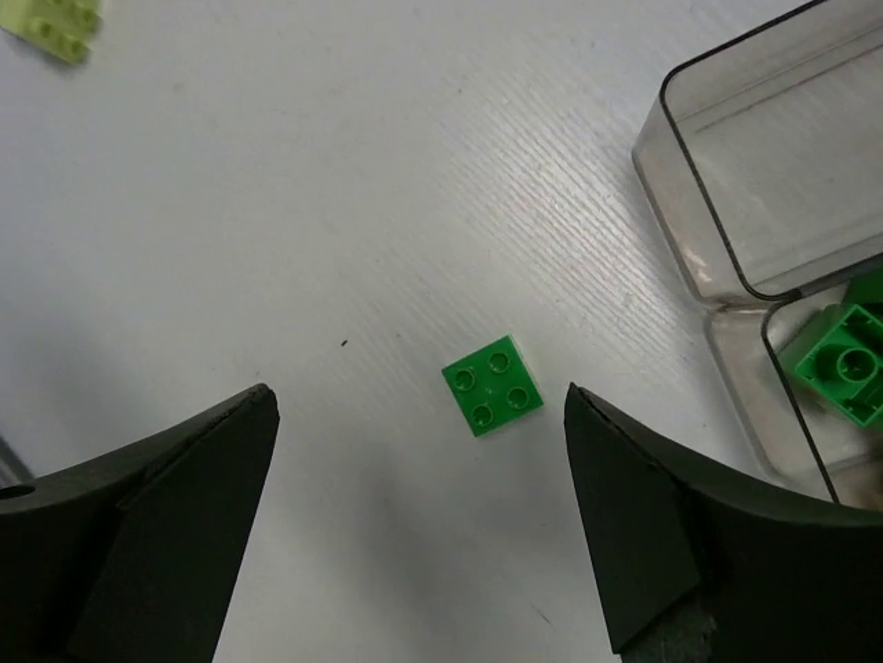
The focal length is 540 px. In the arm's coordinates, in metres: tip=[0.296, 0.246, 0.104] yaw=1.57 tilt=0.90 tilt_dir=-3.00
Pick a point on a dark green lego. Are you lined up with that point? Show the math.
Dark green lego: at (491, 386)
Going straight down, the gripper lands at: (456, 380)
Offset right in the picture ≈ 0.013 m
Offset up in the picture ≈ -0.002 m
Picture right, in the arm's axes = (cos(yaw), sin(yaw)) = (cos(1.57), sin(1.57)) = (0.001, 1.000)
Picture up, in the arm's axes = (-sin(yaw), cos(yaw)) = (-1.000, 0.001)
Move = offset right · picture right + offset up · picture up = 0.013 · (0.001, 1.000) + (-0.002) · (-1.000, 0.001) = (0.002, 0.013) m
New position = tip + move = (0.296, 0.246) + (0.002, 0.013) = (0.298, 0.259) m
Distance to move = √(0.002² + 0.013²) = 0.013 m
Lined up (within 0.02 m)? 0.013 < 0.02, so yes
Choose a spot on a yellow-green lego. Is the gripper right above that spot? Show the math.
Yellow-green lego: at (60, 26)
Going straight down, the gripper lands at: (456, 380)
Offset right in the picture ≈ -0.193 m
Offset up in the picture ≈ 0.165 m
Picture right, in the arm's axes = (cos(yaw), sin(yaw)) = (cos(1.57), sin(1.57)) = (0.001, 1.000)
Picture up, in the arm's axes = (-sin(yaw), cos(yaw)) = (-1.000, 0.001)
Move = offset right · picture right + offset up · picture up = -0.193 · (0.001, 1.000) + 0.165 · (-1.000, 0.001) = (-0.165, -0.193) m
New position = tip + move = (0.296, 0.246) + (-0.165, -0.193) = (0.131, 0.053) m
Distance to move = √((-0.165)² + (-0.193)²) = 0.254 m
Lined up (within 0.02 m)? 0.254 ≥ 0.02, so no
